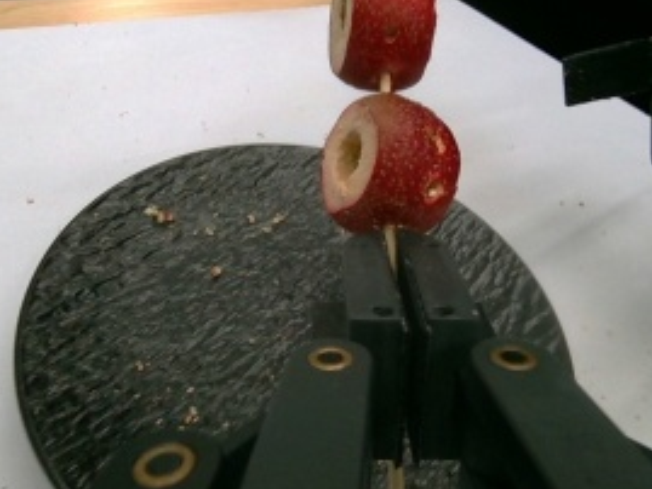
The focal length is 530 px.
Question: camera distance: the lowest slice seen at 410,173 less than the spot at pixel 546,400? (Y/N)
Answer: N

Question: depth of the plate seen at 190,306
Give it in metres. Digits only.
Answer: 0.209

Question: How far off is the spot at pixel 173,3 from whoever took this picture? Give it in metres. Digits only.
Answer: 0.454

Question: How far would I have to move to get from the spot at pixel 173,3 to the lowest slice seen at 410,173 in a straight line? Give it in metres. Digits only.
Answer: 0.433

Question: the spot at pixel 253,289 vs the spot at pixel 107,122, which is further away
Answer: spot at pixel 107,122

